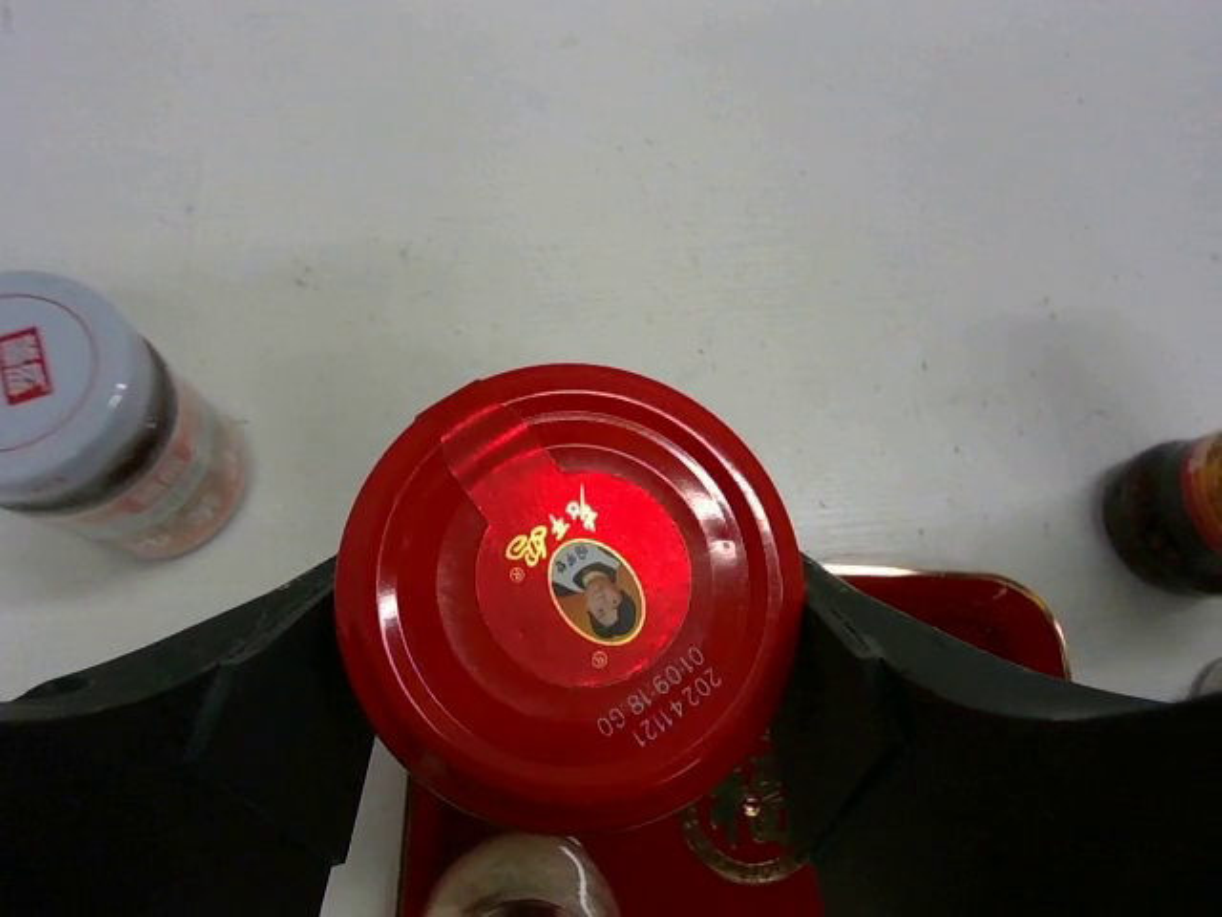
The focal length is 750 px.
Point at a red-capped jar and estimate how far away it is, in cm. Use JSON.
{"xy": [569, 574], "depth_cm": 10.3}
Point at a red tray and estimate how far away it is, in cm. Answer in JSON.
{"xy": [715, 858], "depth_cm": 25.9}
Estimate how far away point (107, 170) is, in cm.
31.4
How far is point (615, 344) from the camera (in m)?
0.32
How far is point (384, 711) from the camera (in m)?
0.10
